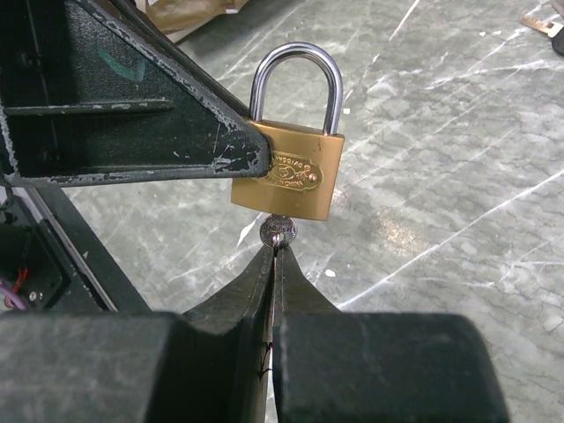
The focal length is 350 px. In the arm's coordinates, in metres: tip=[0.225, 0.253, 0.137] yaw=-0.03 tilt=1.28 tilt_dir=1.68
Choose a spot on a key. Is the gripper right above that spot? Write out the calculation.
Key: at (278, 231)
Spot straight below the gripper: (355, 291)
Offset right in the picture ~ 0.007 m, after correcting for the viewing angle (in raw pixels, the point is left of the landing spot)
Offset up in the picture ~ 0.005 m
Picture right, in the arm's axes = (cos(yaw), sin(yaw)) = (cos(-0.03), sin(-0.03)) = (1.000, -0.030)
Picture up, in the arm's axes = (-sin(yaw), cos(yaw)) = (0.030, 1.000)
Move = offset right * picture right + offset up * picture up = 0.007 * (1.000, -0.030) + 0.005 * (0.030, 1.000) = (0.007, 0.005) m
New position = tip + move = (0.225, 0.253) + (0.007, 0.005) = (0.232, 0.258) m
Distance to move = sqrt(0.007**2 + 0.005**2) = 0.009 m
Lined up (within 0.02 m)? 0.009 < 0.02, so yes
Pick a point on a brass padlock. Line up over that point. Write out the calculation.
Brass padlock: at (286, 176)
Spot straight below the gripper: (355, 291)
Offset right in the picture ~ 0.020 m, after correcting for the viewing angle (in raw pixels, the point is left of the landing spot)
Offset up in the picture ~ 0.018 m
Picture right, in the arm's axes = (cos(yaw), sin(yaw)) = (cos(-0.03), sin(-0.03)) = (1.000, -0.030)
Picture up, in the arm's axes = (-sin(yaw), cos(yaw)) = (0.030, 1.000)
Move = offset right * picture right + offset up * picture up = 0.020 * (1.000, -0.030) + 0.018 * (0.030, 1.000) = (0.021, 0.017) m
New position = tip + move = (0.225, 0.253) + (0.021, 0.017) = (0.246, 0.270) m
Distance to move = sqrt(0.021**2 + 0.017**2) = 0.027 m
Lined up before the move (within 0.02 m)? 0.027 >= 0.02, so no
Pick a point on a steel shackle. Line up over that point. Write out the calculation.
Steel shackle: at (293, 79)
Spot straight below the gripper: (355, 291)
Offset right in the picture ~ -0.047 m
Offset up in the picture ~ 0.208 m
Picture right, in the arm's axes = (cos(yaw), sin(yaw)) = (cos(-0.03), sin(-0.03)) = (1.000, -0.030)
Picture up, in the arm's axes = (-sin(yaw), cos(yaw)) = (0.030, 1.000)
Move = offset right * picture right + offset up * picture up = -0.047 * (1.000, -0.030) + 0.208 * (0.030, 1.000) = (-0.041, 0.209) m
New position = tip + move = (0.225, 0.253) + (-0.041, 0.209) = (0.184, 0.462) m
Distance to move = sqrt((-0.041)**2 + 0.209**2) = 0.213 m
Lined up before the move (within 0.02 m)? 0.213 >= 0.02, so no
